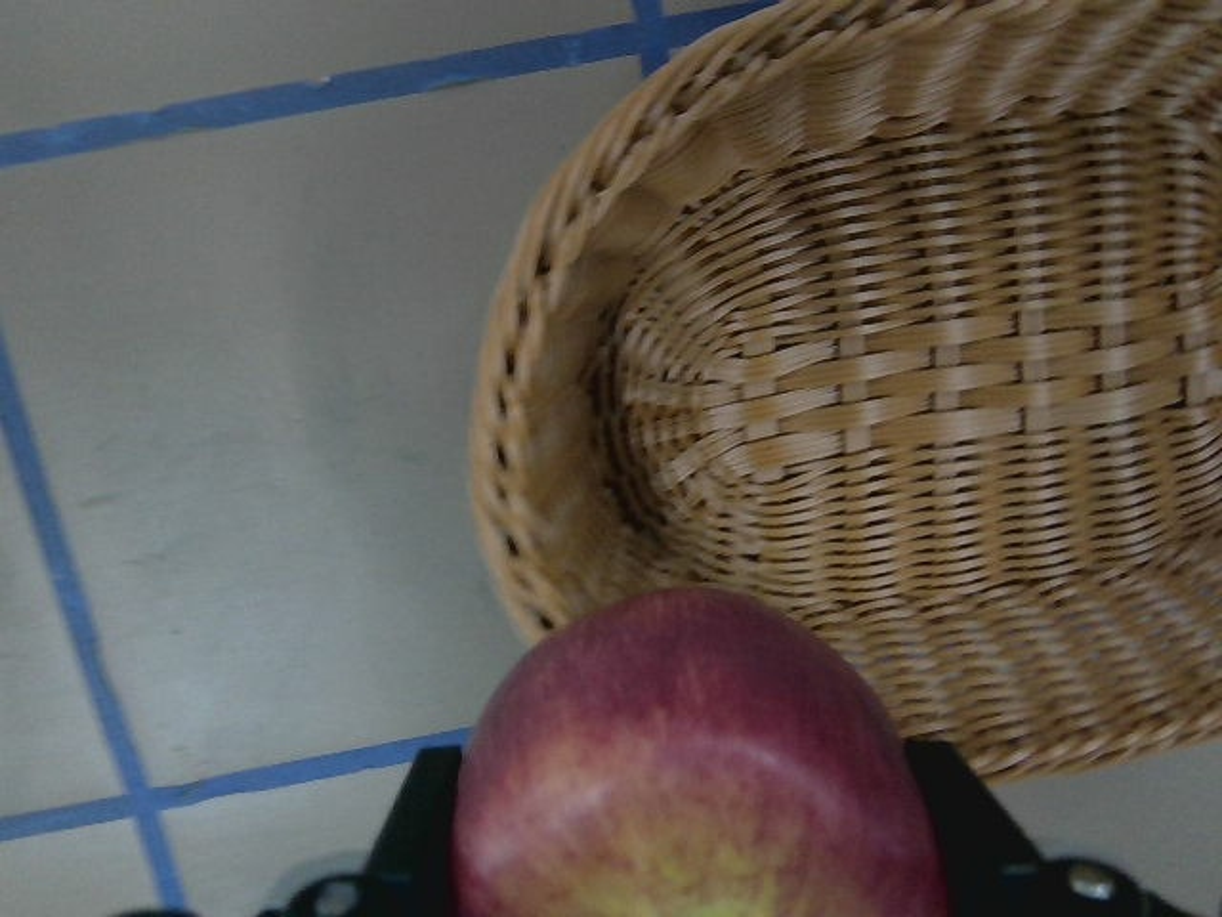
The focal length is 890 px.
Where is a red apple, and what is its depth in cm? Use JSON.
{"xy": [680, 759], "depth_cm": 11.8}
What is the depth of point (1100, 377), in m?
0.33
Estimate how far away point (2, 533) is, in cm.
30.9
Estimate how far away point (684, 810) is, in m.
0.12
